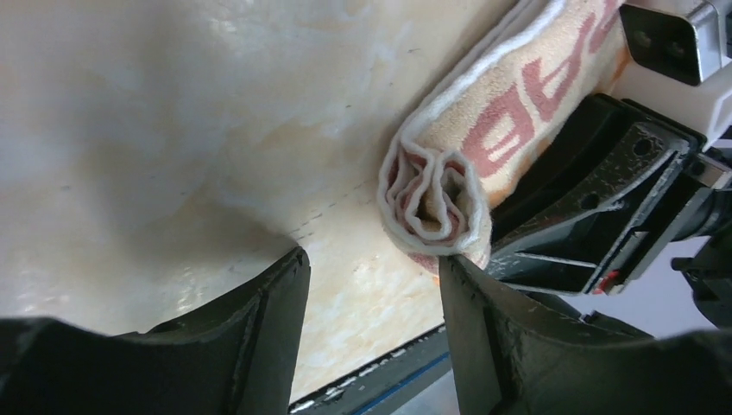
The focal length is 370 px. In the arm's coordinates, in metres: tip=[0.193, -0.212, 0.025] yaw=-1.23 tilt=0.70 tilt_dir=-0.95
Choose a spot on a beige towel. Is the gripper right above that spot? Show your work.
Beige towel: at (481, 127)
Spot straight below the gripper: (343, 229)
Error right in the picture ≈ 0.055 m
Error up in the picture ≈ 0.040 m
Picture right, in the arm's axes = (cos(yaw), sin(yaw)) = (cos(-1.23), sin(-1.23)) = (0.334, -0.942)
Picture up, in the arm's axes = (-sin(yaw), cos(yaw)) = (0.942, 0.334)
Move = error right × picture right + error up × picture up = 0.055 × (0.334, -0.942) + 0.040 × (0.942, 0.334) = (0.056, -0.038) m
Target = tip + move = (0.193, -0.212) + (0.056, -0.038) = (0.249, -0.250) m
Distance to move = √(0.056² + (-0.038)²) = 0.068 m
Lined up (within 0.02 m)? 0.068 ≥ 0.02, so no
